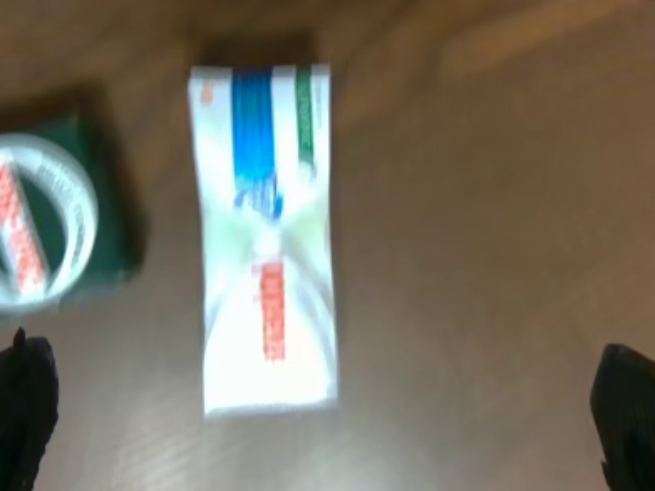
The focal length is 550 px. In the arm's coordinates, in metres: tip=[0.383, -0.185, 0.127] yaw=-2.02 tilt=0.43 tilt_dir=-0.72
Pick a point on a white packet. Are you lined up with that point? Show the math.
White packet: pixel (258, 108)
Going straight down, the gripper lands at: (290, 279)
Gap right in the picture: about -0.012 m
Gap up in the picture: about 0.061 m
Picture right, in the arm's axes = (cos(yaw), sin(yaw)) = (cos(-2.02), sin(-2.02)) = (-0.434, -0.901)
Picture up, in the arm's axes = (-sin(yaw), cos(yaw)) = (0.901, -0.434)
Move = gap right * picture right + gap up * picture up = -0.012 * (-0.434, -0.901) + 0.061 * (0.901, -0.434) = (0.060, -0.016) m
Goal = tip + move = (0.383, -0.185) + (0.060, -0.016) = (0.443, -0.201) m
Distance to move = sqrt(0.060^2 + (-0.016)^2) = 0.062 m
Lined up (within 0.02 m)? 0.062 >= 0.02, so no
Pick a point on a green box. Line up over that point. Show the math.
Green box: pixel (17, 196)
Going straight down, the gripper lands at: (290, 279)
Gap right in the picture: about -0.095 m
Gap up in the picture: about 0.029 m
Picture right, in the arm's axes = (cos(yaw), sin(yaw)) = (cos(-2.02), sin(-2.02)) = (-0.434, -0.901)
Picture up, in the arm's axes = (-sin(yaw), cos(yaw)) = (0.901, -0.434)
Move = gap right * picture right + gap up * picture up = -0.095 * (-0.434, -0.901) + 0.029 * (0.901, -0.434) = (0.067, 0.073) m
Goal = tip + move = (0.383, -0.185) + (0.067, 0.073) = (0.450, -0.112) m
Distance to move = sqrt(0.067^2 + 0.073^2) = 0.099 m
Already lined up (within 0.02 m)? 0.099 >= 0.02, so no
